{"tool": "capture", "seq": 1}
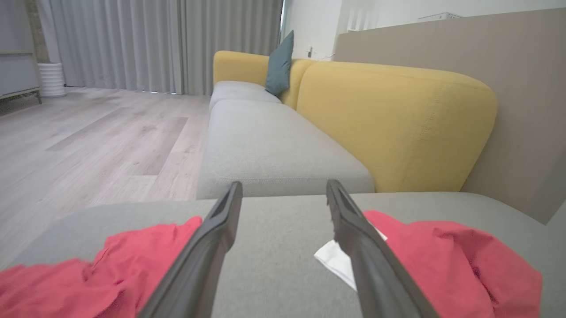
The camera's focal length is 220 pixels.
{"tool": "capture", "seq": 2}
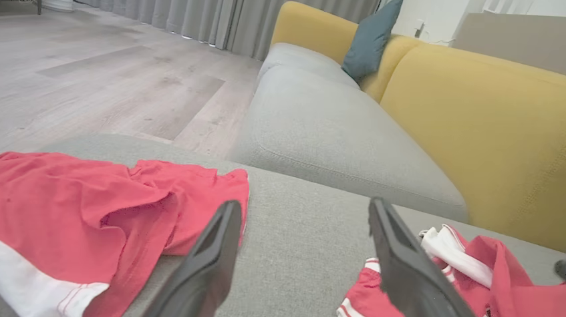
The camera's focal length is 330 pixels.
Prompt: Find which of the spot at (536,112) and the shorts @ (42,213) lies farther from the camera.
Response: The spot at (536,112)

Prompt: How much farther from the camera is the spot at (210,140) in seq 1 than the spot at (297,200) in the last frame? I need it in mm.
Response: 377 millimeters

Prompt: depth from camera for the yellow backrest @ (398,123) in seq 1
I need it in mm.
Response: 676 millimeters

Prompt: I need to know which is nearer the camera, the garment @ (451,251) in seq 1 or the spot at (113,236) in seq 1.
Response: The garment @ (451,251) in seq 1

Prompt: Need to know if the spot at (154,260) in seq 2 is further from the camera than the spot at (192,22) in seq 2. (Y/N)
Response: N

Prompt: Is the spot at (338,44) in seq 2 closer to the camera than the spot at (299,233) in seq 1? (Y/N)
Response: N

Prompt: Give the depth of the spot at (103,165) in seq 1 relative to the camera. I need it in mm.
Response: 1168 millimeters

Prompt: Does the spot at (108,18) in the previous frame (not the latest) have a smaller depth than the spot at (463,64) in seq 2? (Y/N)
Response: N

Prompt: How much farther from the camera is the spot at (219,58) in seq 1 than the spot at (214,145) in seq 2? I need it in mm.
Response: 1145 millimeters

